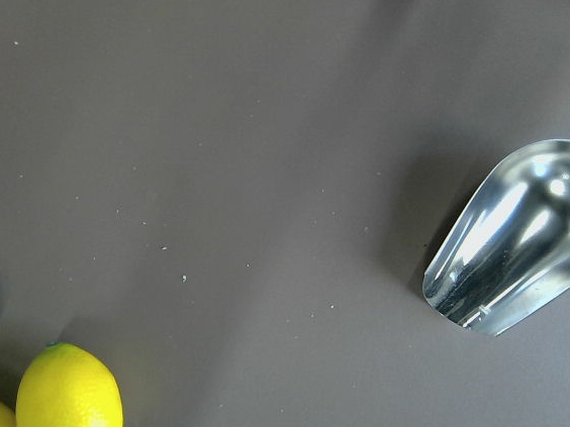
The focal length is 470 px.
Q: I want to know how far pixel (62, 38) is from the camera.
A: Approx. 35.5 cm
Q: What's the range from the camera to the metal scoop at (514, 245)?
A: Approx. 33.1 cm
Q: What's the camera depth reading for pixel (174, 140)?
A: Approx. 35.4 cm
